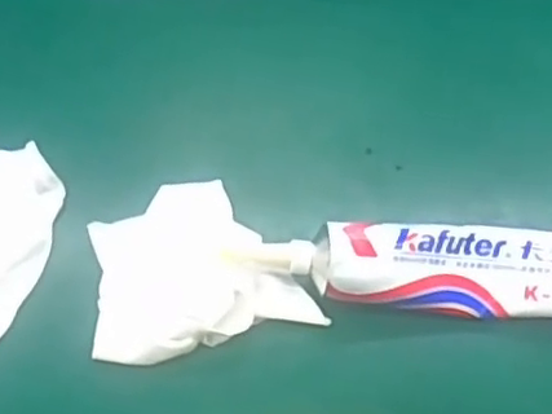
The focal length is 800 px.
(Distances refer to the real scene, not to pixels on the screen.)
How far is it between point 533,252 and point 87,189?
0.203 m

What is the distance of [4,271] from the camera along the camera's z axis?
1.136 feet

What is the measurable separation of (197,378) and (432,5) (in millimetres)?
274

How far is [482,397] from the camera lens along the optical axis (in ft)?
1.079

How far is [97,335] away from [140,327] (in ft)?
0.062

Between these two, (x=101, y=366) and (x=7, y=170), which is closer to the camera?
(x=101, y=366)

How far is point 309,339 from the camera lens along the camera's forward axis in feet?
1.114

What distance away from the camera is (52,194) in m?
0.372

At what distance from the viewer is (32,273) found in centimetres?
34.9

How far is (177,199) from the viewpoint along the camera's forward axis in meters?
0.366

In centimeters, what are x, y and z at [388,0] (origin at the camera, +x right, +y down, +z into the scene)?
(6.6, -12.2, 48.5)

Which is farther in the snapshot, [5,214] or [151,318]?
[5,214]

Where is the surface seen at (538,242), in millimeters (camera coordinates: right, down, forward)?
(110, 15, 345)

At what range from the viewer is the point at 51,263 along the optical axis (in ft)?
1.159

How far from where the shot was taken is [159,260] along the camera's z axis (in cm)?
34.3

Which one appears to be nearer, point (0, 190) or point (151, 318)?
point (151, 318)

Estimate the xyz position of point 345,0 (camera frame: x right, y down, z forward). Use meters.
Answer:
(0.041, -0.123, 0.485)

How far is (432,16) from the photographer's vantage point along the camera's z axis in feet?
1.570

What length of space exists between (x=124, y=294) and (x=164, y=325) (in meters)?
0.025

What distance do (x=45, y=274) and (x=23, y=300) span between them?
1.5 centimetres

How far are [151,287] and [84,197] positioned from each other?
0.223ft
